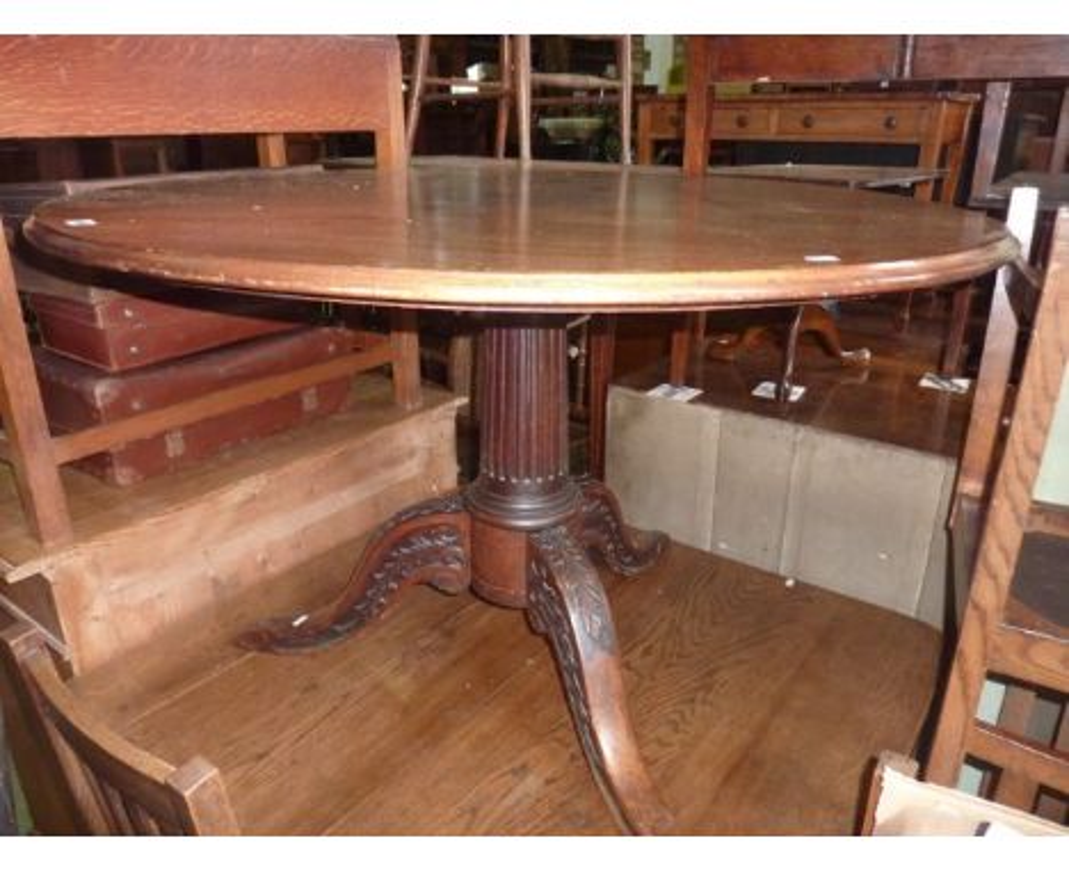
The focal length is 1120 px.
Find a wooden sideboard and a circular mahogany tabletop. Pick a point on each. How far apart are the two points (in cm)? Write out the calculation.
Wooden sideboard: pixel (828, 124), depth ≈ 308.1 cm
Circular mahogany tabletop: pixel (519, 236), depth ≈ 122.9 cm
Offset across the image ≈ 104.2 cm
Depth offset = 308.1 - 122.9 = 185.2 cm
Distance = sqrt(offset across the image^2 + depth offset^2) = sqrt(104.2^2 + 185.2^2) = 212.5 cm
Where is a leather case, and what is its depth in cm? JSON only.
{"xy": [186, 382], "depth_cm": 182.9}
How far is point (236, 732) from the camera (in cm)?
167.0
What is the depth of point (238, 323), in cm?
192.1
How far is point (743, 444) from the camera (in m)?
2.235
